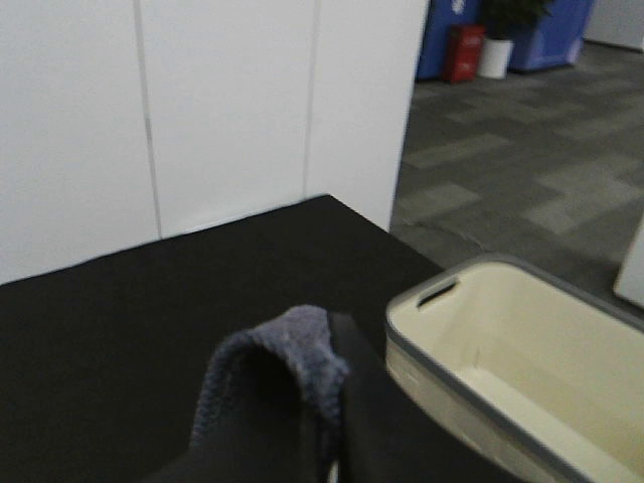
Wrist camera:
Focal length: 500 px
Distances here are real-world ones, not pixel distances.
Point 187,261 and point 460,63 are 4.76 m apart.
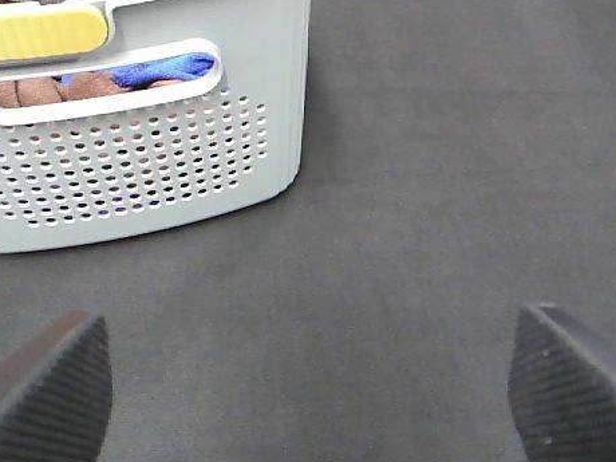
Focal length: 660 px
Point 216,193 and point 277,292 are 0.08 m apart.
